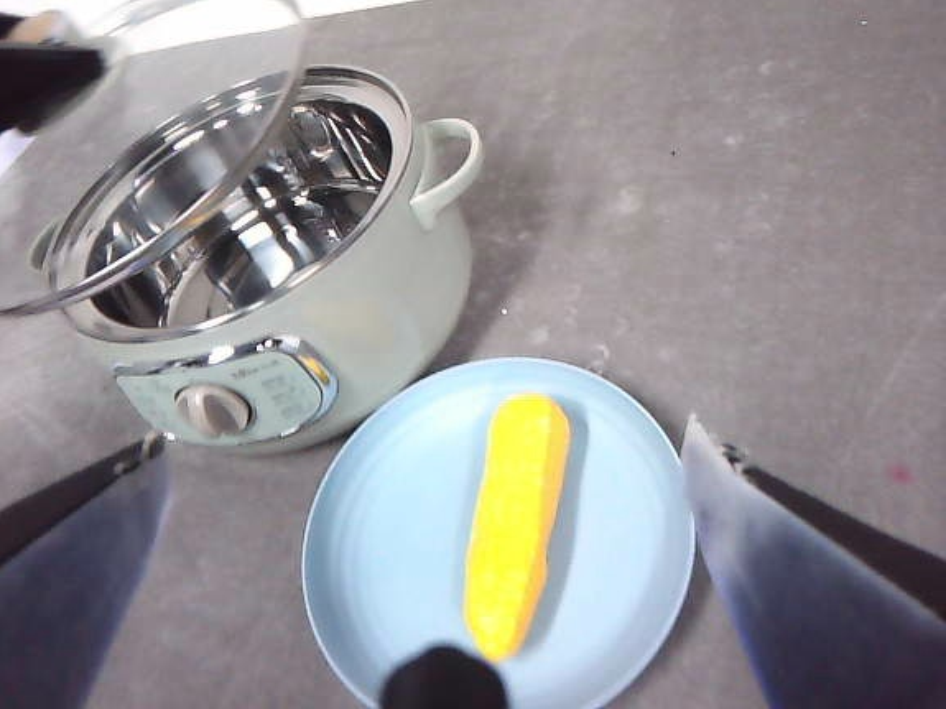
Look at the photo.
What's the fingertip-to-target distance if the target is the plate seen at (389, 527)? (Unit: millimetres) -> 292
Which direction, left or right, aligns the end effector with the corn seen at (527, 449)? -> right
Estimate depth: the corn. (Unit: millimetres) -> 373
